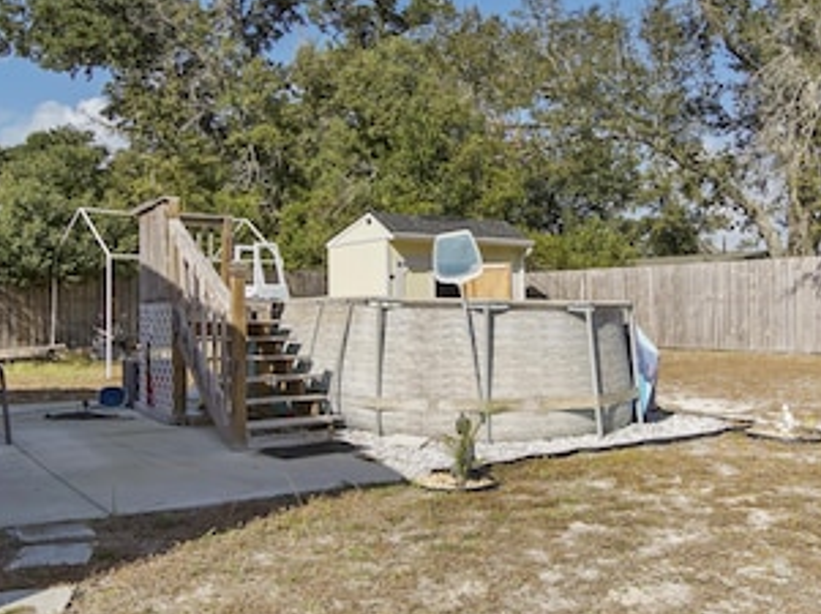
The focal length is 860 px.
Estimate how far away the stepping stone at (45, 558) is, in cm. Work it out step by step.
Opposite edges: (13, 559), (93, 554)
Real span ≈ 34.9 cm
Span in the image = sqrt((93 - 13)^2 + (559 - 554)^2) = 80 px
Depth = focal length * real span / span in the image = 860 * 34.9 / 80 = 375.2 cm
